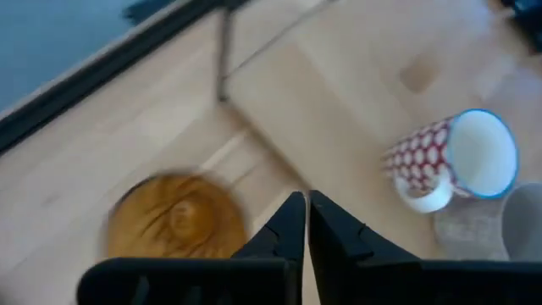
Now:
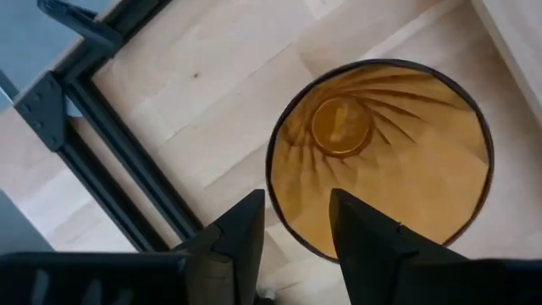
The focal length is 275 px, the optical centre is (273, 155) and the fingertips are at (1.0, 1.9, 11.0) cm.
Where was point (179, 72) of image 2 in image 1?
[28, 197]
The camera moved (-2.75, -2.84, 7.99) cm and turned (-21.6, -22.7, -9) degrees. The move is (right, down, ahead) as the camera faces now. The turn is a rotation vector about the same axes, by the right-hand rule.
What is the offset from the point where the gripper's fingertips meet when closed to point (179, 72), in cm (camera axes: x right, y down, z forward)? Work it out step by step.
Same point in image 1: (28, 197)
Lens distortion: small
Without the rotation = (28, 197) rotated by (21.6, 22.7, 9) degrees = (179, 69)
Shift in y = 69 − 72 = -3 px, too small to triangulate
Estimated depth ≈ 27.3 cm
Right of the camera = (x − centre x) × depth / focal length = (179 − 273) × 27.3 / 275 = -9.3 cm
Down from the camera = (y − centre y) × depth / focal length = (72 − 155) × 27.3 / 275 = -8.2 cm
Offset = (right, down, depth) − fingertips = (-9.3, -8.2, 27.3) − (1.0, 1.9, 11.0) = (-10.3, -10.1, 16.3) cm
Between the fingers? no
